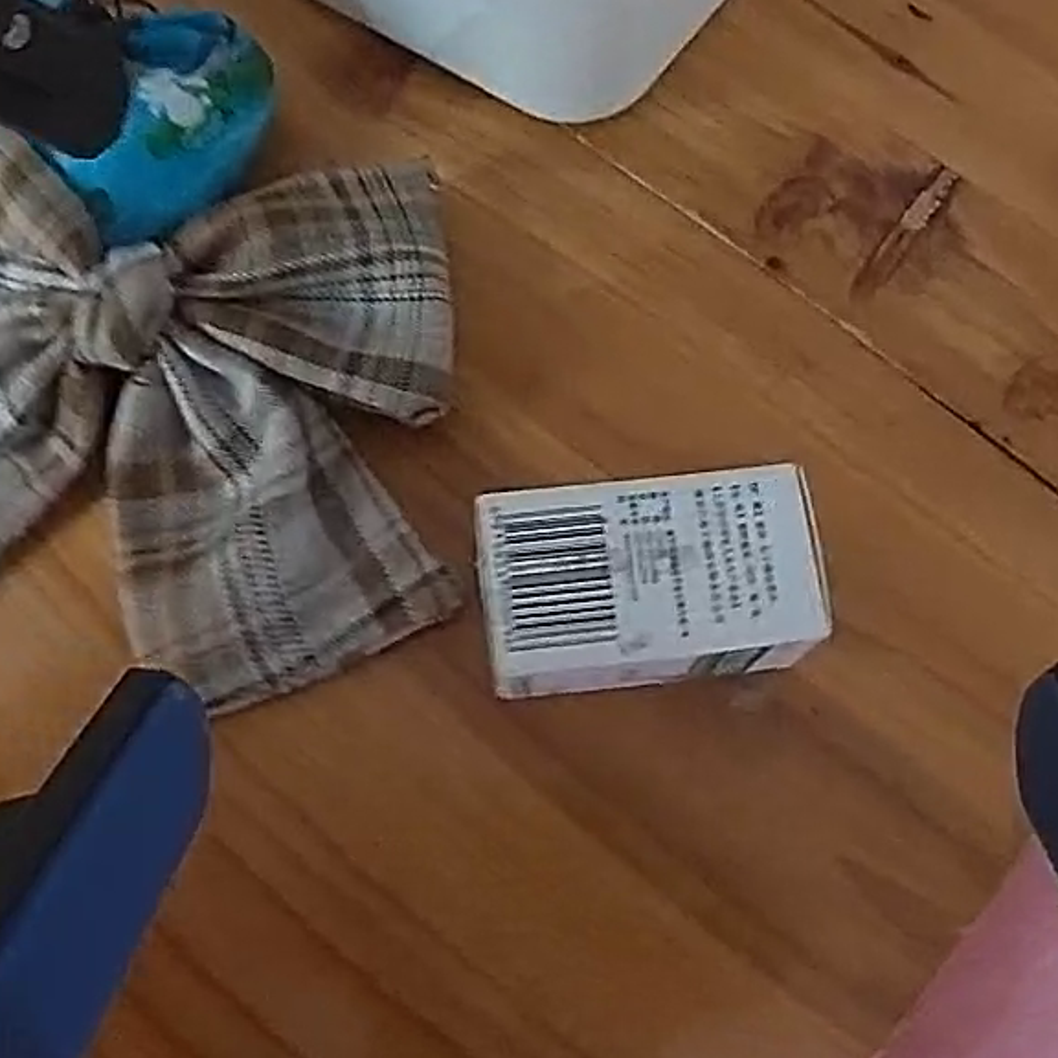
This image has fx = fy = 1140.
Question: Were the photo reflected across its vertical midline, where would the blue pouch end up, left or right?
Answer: Right

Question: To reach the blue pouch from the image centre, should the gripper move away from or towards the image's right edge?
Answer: Away from

